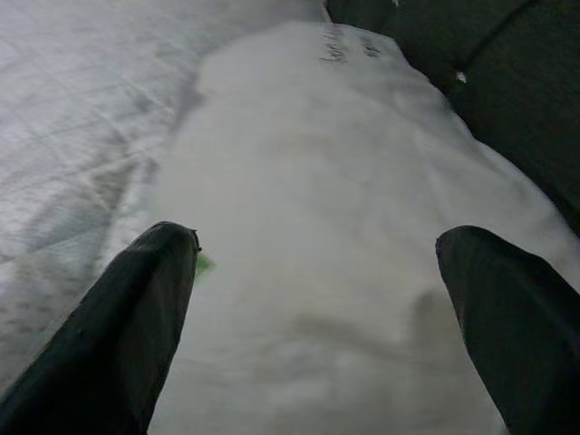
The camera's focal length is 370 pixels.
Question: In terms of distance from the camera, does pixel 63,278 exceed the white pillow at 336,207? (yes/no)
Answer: yes

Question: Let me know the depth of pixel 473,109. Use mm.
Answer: ~374 millimeters

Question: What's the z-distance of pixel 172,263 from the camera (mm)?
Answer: ~81 millimeters

